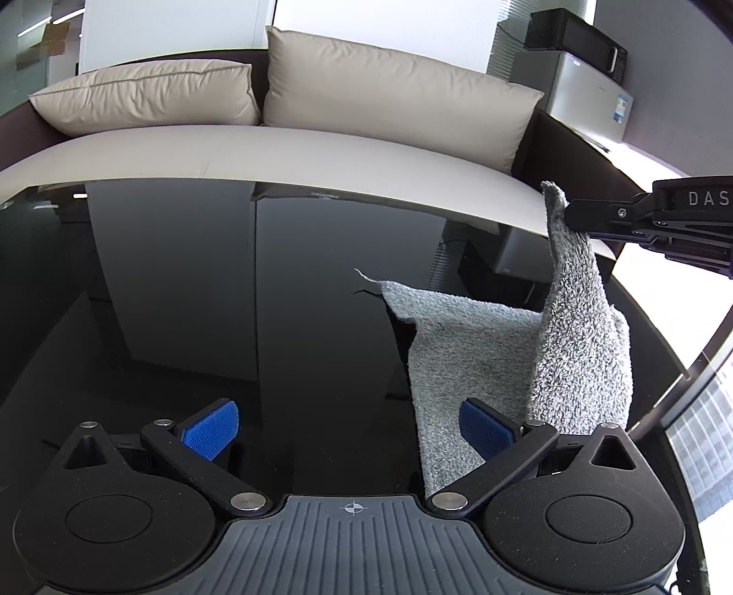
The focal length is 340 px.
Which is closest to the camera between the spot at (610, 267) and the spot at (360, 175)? spot at (610, 267)
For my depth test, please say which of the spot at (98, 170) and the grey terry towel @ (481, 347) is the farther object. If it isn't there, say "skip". spot at (98, 170)
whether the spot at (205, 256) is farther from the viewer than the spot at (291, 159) no
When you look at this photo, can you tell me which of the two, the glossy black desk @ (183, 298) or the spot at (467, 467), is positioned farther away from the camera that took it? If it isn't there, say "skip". glossy black desk @ (183, 298)
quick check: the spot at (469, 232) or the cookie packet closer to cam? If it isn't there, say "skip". skip
